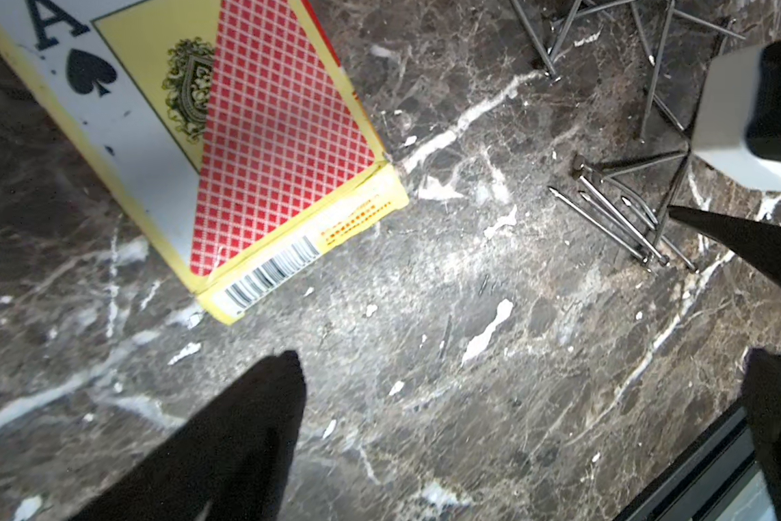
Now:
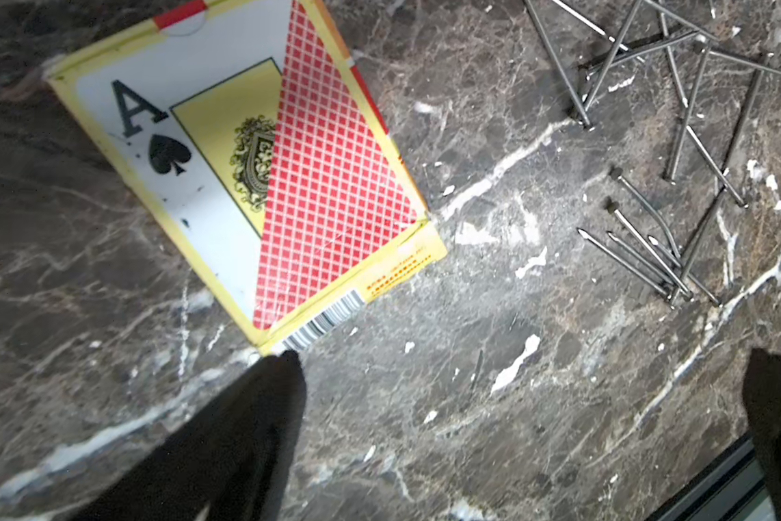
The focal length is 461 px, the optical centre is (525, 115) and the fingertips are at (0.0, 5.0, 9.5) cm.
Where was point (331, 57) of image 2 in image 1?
out of view
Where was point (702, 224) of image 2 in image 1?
[674, 187]
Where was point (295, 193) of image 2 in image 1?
[238, 125]
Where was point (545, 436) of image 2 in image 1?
[521, 410]
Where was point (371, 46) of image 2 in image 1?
out of view
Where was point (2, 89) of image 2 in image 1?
out of view
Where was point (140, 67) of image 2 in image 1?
out of view
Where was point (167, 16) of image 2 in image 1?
out of view
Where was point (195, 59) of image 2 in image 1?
out of view
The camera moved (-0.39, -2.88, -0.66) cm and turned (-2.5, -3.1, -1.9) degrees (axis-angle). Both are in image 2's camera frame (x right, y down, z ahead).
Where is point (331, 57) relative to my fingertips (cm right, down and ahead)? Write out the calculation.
Match in image 1: out of view, so can't triangulate
Estimated depth ~ 14.4 cm
Right of the camera = (x - centre x) * depth / focal length = (331 - 525) * 14.4 / 461 = -6.1 cm
Down from the camera = (y - centre y) * depth / focal length = (57 - 115) * 14.4 / 461 = -1.8 cm
Offset = (right, down, depth) - fingertips = (-6.1, -1.8, 14.4) - (0.0, 5.0, 9.5) = (-6.1, -6.8, 4.9) cm
Between the fingers? no
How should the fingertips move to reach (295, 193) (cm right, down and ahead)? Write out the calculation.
Match in image 1: (238, 125)
Lens distortion: small
Corrected for the turn = (238, 125) rotated by (2.5, 3.1, 1.9) degrees = (272, 96)
Disparity in y = 96 - 193 = -97 px
Pixels from centre = 96 - 115 = -19 px
Depth = (focal length * move down - pixels from centre * move ahead) / disparity = (461 * (-2.88) - (-19) * (-0.66)) / (-97) = (-1327.68 - 12.54) / (-97) = -1340.22 / (-97) = 13.8 cm
Right of the camera = (x - centre x) * depth / focal length = (295 - 525) * 13.8 / 461 = -6.9 cm
Down from the camera = (y - centre y) * depth / focal length = (193 - 115) * 13.8 / 461 = 2.3 cm
Offset = (right, down, depth) - fingertips = (-6.9, 2.3, 13.8) - (0.0, 5.0, 9.5) = (-6.9, -2.7, 4.3) cm
Between the fingers? no
